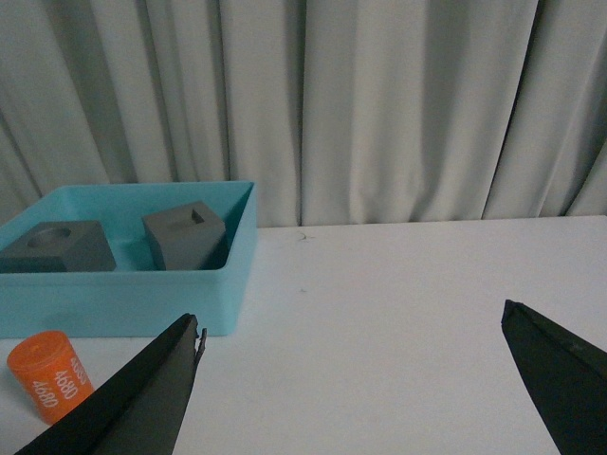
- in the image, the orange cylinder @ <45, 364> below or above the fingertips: Below
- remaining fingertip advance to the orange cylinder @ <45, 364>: 14 centimeters
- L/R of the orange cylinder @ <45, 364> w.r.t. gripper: Left
